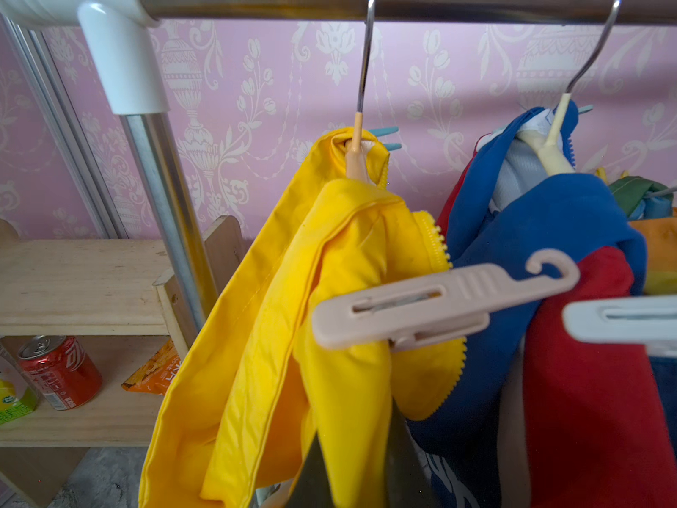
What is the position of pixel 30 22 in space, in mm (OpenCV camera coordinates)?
(-132, -93, 130)

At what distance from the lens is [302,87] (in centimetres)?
43.0

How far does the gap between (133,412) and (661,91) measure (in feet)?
2.683

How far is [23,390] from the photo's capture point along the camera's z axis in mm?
486

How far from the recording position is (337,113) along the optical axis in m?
0.428

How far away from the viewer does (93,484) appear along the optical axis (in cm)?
60.3

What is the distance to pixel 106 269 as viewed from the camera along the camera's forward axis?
1.425ft

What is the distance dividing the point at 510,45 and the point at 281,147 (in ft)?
1.144

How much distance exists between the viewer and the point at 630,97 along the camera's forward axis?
29.8 centimetres

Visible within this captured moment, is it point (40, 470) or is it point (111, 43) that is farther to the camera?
point (40, 470)

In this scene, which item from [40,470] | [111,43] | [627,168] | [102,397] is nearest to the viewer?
[111,43]

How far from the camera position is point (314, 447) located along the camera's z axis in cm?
7.0

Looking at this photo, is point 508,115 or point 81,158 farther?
point 81,158

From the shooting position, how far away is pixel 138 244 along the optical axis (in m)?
0.495

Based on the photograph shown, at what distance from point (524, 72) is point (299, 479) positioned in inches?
16.82

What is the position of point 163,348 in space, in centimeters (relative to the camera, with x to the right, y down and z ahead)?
(-32.1, 16.1, 55.0)

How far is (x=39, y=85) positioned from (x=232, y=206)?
0.418 m

